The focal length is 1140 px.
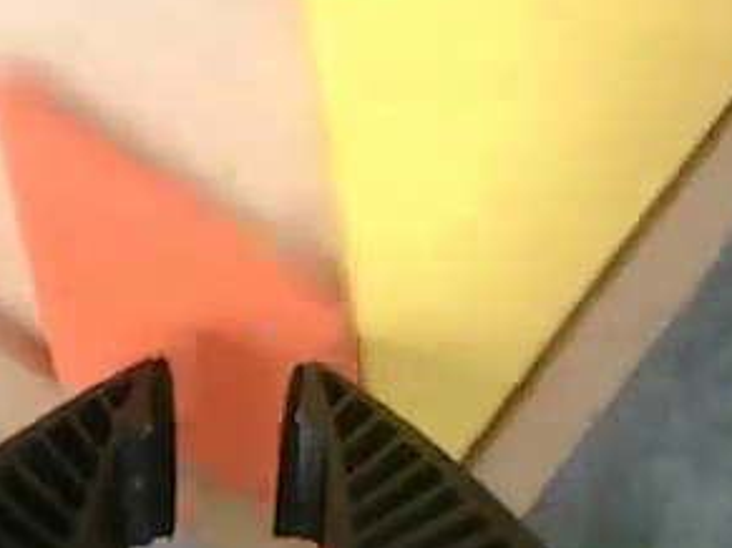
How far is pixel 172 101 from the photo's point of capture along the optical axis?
124mm

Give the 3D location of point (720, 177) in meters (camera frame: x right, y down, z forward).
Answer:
(0.041, -0.011, 0.138)

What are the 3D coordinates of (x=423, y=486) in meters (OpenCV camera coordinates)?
(0.005, 0.020, 0.108)

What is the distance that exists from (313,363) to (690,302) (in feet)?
0.174

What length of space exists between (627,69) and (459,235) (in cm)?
2.6

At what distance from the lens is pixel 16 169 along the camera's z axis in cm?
11.9

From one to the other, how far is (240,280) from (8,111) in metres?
0.032

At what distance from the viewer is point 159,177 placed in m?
0.123

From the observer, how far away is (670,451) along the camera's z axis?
155 millimetres

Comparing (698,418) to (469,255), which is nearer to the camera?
(469,255)

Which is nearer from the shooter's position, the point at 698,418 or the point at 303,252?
the point at 303,252

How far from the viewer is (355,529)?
0.102 m

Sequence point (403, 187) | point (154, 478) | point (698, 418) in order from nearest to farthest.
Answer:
1. point (154, 478)
2. point (403, 187)
3. point (698, 418)

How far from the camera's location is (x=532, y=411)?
141 millimetres

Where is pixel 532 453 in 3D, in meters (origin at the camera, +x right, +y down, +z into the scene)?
(0.020, 0.022, 0.143)

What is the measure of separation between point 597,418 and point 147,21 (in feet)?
0.248

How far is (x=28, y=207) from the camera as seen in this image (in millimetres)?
120

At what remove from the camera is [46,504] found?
0.098m

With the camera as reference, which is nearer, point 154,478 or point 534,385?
point 154,478

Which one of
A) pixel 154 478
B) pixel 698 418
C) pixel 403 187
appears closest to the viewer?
pixel 154 478

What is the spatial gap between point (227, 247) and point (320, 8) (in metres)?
0.028

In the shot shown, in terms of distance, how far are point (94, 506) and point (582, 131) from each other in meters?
0.069

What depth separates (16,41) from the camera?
119 mm
